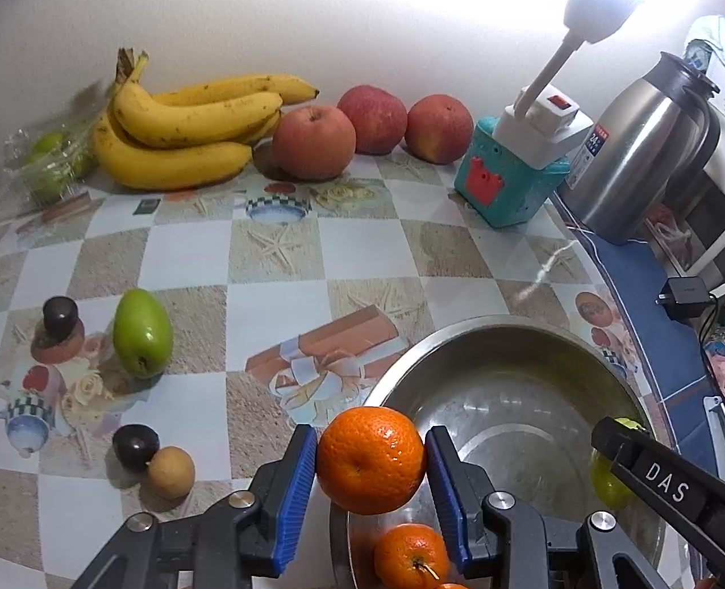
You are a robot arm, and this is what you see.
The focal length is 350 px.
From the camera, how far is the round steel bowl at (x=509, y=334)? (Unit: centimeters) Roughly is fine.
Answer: 20cm.
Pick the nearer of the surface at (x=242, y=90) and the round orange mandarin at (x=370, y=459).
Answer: Should be the round orange mandarin at (x=370, y=459).
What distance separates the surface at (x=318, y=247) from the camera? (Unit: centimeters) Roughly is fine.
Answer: 25cm or so.
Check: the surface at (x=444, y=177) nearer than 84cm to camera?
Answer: yes
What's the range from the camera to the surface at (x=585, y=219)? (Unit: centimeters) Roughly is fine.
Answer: 38cm.
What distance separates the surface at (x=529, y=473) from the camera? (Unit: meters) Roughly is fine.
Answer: The depth is 0.18m.
